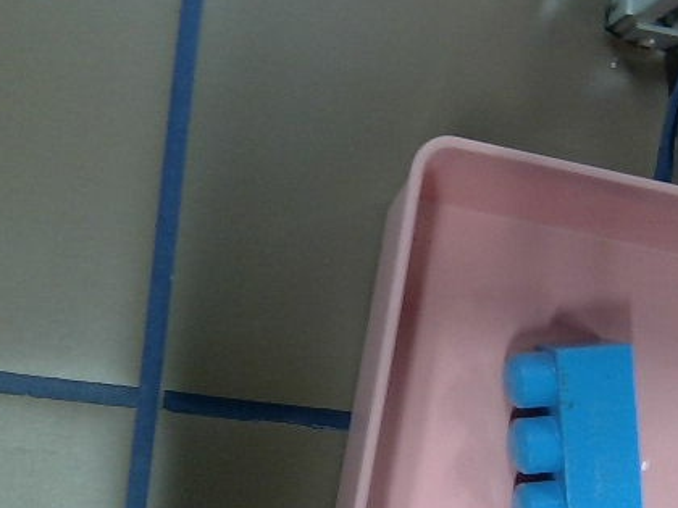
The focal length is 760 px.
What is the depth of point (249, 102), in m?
0.363
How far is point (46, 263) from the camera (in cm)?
35.7
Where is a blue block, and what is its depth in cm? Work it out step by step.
Location: (581, 445)
Edge pixels: (511, 450), (638, 442)
Size in pixels = sqrt((638 - 511)^2 + (450 - 442)^2) = 127 px
Real size: about 6.1 cm
Distance from the camera = focal length * real size / size in pixels = 760 * 6.1 / 127 = 36.5 cm
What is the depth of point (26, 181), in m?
0.353
